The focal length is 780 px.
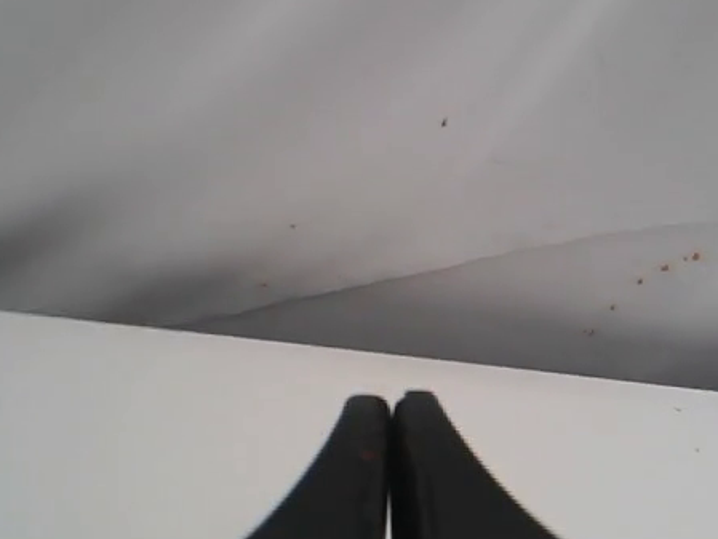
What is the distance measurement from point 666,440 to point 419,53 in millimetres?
377

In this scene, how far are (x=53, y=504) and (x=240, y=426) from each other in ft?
0.450

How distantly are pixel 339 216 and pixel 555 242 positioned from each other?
0.207 m

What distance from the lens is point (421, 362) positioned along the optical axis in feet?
2.281

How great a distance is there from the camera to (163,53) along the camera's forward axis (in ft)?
2.080

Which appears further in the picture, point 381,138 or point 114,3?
point 381,138

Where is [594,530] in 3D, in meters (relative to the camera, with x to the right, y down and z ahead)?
(0.163, 0.181, 0.544)

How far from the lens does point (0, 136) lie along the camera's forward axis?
678 mm

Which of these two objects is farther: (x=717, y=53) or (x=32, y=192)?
(x=32, y=192)

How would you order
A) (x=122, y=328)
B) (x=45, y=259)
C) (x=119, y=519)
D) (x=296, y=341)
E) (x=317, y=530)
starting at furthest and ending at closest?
(x=296, y=341), (x=45, y=259), (x=122, y=328), (x=119, y=519), (x=317, y=530)

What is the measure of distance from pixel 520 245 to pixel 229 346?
0.946 feet

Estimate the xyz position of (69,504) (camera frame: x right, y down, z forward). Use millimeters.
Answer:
(-179, 146, 498)

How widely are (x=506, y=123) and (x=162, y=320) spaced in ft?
1.260

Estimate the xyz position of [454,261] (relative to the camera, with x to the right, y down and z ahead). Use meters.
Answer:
(0.093, -0.008, 0.757)

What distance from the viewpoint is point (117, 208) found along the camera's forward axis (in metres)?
0.719

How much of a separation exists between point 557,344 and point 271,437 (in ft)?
1.184

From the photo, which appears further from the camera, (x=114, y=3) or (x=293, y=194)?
(x=293, y=194)

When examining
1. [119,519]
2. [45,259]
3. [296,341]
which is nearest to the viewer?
[119,519]

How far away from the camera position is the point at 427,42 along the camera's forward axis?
24.75 inches

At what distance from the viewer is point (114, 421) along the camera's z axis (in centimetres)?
56.9

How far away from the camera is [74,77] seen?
64.6 cm

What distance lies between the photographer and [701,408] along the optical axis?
0.700 m

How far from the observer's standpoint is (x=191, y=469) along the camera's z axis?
0.539 m
